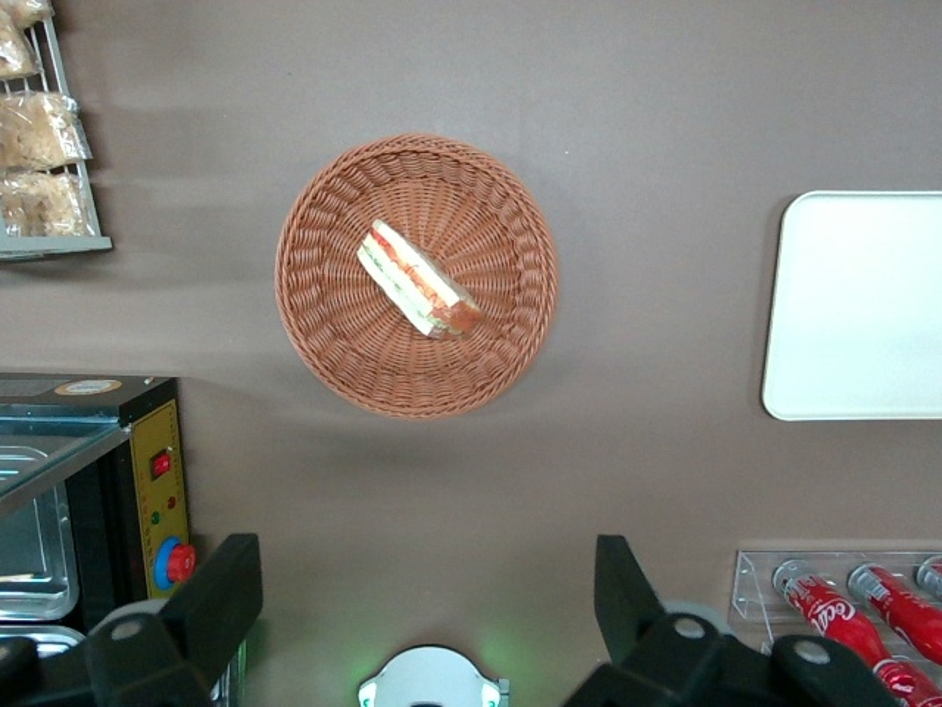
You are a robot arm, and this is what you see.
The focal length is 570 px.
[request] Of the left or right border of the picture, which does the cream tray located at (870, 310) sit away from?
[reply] left
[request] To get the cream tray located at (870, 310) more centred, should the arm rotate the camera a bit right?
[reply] yes
